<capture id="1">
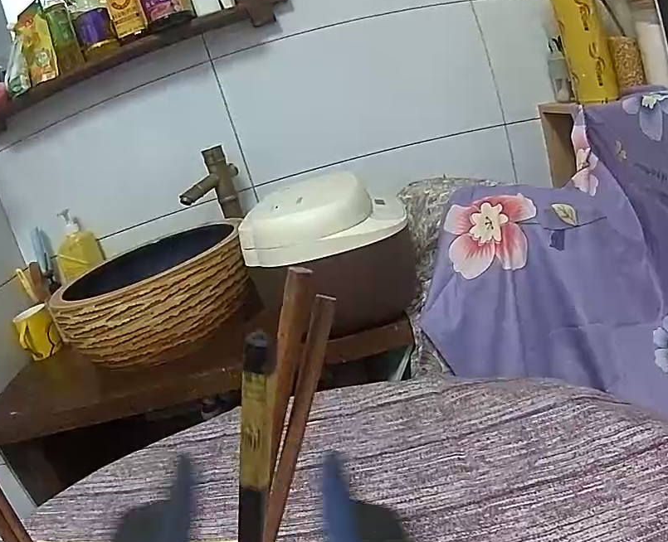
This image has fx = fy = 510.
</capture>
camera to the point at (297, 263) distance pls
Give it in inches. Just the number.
25.2
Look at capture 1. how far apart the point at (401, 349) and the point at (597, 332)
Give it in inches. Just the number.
11.2
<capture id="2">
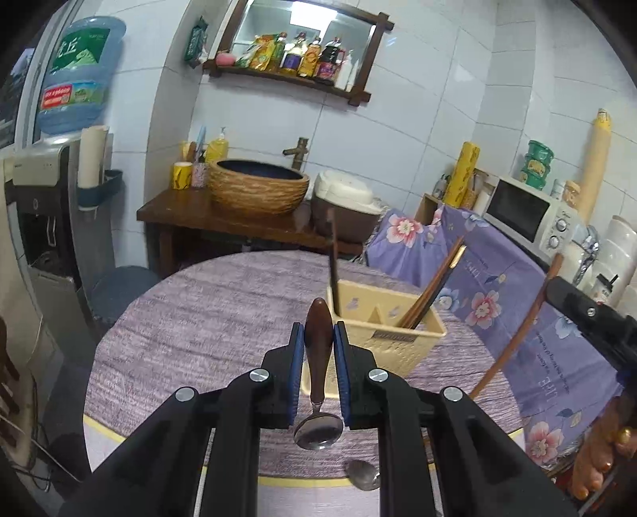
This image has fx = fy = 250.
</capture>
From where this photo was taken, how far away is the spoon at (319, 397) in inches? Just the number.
4.9
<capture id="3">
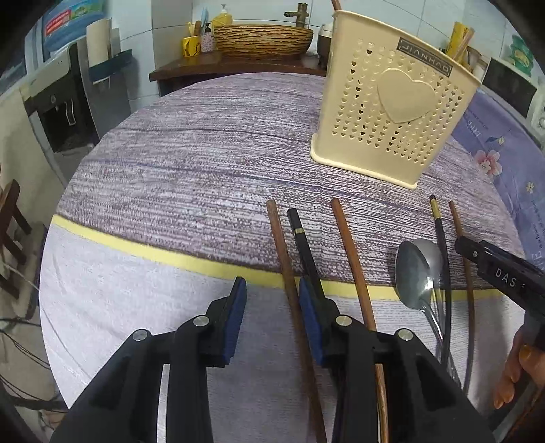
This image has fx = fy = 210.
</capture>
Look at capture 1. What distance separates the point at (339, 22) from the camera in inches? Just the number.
39.7
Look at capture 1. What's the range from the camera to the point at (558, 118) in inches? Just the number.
41.2
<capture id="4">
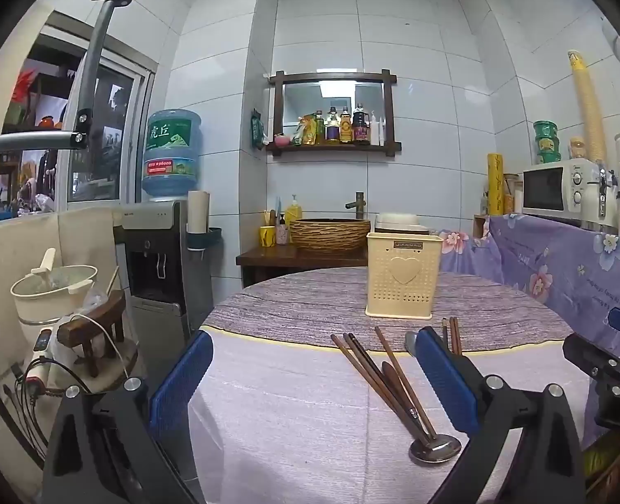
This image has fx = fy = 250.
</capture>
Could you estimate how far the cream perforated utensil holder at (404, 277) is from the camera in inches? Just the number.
17.0
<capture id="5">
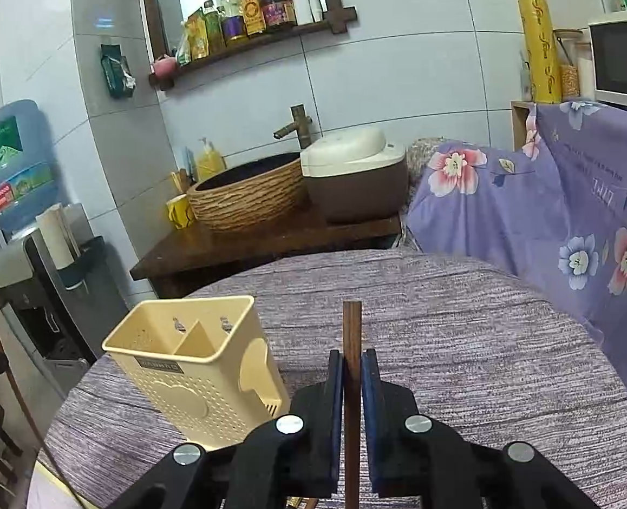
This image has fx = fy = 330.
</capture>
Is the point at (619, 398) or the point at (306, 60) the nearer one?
point at (619, 398)
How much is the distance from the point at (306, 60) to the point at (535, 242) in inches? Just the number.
35.5
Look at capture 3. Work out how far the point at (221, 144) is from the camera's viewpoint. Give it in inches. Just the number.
8.3
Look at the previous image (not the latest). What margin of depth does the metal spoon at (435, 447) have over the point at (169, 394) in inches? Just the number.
3.4
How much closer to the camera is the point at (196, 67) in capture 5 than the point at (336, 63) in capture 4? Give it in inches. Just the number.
11.1
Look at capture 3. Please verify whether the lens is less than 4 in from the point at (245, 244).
no
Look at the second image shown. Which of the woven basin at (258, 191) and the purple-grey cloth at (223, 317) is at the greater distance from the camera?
woven basin
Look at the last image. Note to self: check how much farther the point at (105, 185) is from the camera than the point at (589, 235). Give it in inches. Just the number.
10.8
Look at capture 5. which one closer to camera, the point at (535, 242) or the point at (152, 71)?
point at (535, 242)
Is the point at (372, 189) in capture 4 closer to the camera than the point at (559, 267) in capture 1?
no
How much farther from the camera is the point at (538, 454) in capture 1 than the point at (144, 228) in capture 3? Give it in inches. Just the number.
9.3
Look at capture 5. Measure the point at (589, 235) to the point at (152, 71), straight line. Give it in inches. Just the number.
58.9
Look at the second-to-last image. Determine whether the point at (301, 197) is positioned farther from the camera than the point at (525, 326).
yes
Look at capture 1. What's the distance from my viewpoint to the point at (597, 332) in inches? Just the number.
25.3
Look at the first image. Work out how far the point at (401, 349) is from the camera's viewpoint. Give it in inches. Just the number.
28.3
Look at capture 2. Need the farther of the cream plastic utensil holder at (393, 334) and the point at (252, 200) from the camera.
point at (252, 200)
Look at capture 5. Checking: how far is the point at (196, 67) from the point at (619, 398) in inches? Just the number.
52.5
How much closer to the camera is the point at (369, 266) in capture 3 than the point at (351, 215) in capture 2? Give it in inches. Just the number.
23.4
